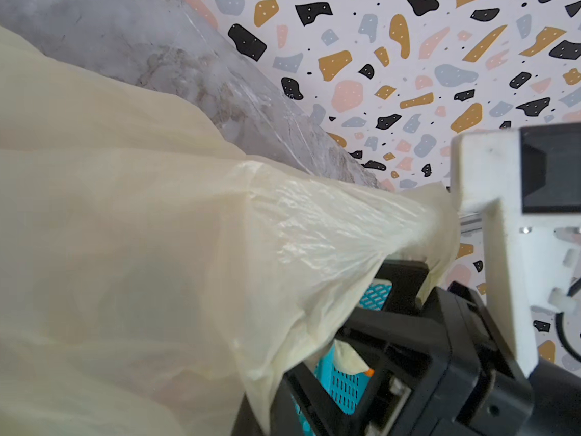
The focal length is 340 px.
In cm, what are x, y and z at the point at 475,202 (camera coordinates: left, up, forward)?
(-7.4, 0.6, 14.2)

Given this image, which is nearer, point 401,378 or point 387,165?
point 401,378

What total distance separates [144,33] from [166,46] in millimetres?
25

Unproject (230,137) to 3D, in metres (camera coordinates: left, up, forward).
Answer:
(0.072, 0.088, 0.399)

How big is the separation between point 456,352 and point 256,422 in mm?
80

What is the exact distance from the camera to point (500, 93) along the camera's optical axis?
534mm

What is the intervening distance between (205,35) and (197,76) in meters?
0.06

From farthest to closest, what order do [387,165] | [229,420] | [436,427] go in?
[387,165], [229,420], [436,427]

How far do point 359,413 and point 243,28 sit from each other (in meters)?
0.45

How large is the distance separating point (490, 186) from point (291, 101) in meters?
0.43

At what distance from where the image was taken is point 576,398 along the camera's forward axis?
0.14m

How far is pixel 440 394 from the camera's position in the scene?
0.395ft

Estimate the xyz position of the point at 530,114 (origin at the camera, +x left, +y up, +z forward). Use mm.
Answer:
(-385, 156, 571)

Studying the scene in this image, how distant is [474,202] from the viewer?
5.59 inches

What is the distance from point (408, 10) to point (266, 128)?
22.3cm

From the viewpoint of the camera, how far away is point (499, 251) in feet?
0.49

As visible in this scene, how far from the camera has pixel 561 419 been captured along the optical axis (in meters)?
0.14

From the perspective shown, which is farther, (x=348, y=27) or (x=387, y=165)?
(x=387, y=165)

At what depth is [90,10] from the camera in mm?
297

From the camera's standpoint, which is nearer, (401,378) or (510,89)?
(401,378)

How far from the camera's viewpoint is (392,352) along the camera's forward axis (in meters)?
0.13

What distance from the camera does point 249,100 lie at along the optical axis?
0.44 metres

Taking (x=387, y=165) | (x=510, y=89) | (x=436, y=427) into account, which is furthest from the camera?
(x=387, y=165)
